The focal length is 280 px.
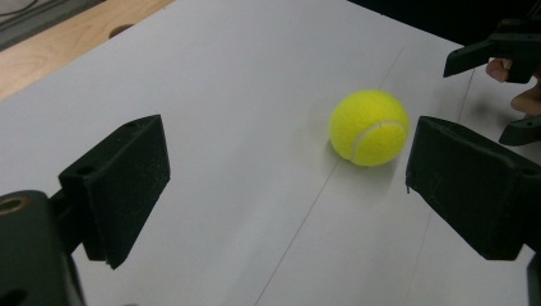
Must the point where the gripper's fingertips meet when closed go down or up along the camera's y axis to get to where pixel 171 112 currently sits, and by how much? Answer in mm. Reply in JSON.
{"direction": "up", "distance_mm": 36}

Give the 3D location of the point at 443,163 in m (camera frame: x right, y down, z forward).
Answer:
(0.051, 0.003, 0.082)

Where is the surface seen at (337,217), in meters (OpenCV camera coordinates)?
(0.056, 0.054, 0.232)

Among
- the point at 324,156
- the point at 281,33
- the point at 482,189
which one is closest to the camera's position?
the point at 482,189

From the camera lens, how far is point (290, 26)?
38.3 cm

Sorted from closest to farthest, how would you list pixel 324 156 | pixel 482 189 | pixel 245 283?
1. pixel 482 189
2. pixel 245 283
3. pixel 324 156

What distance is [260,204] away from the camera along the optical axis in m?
0.231

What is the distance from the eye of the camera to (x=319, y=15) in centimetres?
40.6

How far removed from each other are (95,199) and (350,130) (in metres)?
0.194

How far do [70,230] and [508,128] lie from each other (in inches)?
10.38

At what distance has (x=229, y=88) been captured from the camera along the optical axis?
0.302 metres

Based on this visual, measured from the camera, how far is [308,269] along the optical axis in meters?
0.206

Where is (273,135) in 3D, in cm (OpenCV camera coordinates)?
(0.3, -1.7, 27.3)

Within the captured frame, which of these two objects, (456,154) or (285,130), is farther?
(285,130)

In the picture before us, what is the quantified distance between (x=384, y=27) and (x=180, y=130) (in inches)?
13.12

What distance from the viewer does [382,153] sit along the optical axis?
22.3 centimetres

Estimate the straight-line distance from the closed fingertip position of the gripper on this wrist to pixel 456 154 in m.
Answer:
0.057

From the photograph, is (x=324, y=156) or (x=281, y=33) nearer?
(x=324, y=156)

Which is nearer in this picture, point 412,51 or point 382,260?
point 382,260

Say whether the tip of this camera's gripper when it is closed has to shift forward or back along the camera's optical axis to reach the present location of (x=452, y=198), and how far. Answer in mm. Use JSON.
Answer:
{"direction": "back", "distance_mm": 29}

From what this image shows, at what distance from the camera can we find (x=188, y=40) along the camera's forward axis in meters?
0.343

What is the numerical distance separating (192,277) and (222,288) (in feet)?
0.076

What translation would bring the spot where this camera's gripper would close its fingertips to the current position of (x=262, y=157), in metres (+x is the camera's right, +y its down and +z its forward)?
(-0.012, 0.009, 0.150)

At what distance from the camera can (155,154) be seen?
87mm

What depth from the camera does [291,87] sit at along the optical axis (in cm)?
31.4

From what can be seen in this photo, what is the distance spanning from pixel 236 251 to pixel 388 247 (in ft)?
0.398

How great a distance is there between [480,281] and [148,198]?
25.4 cm
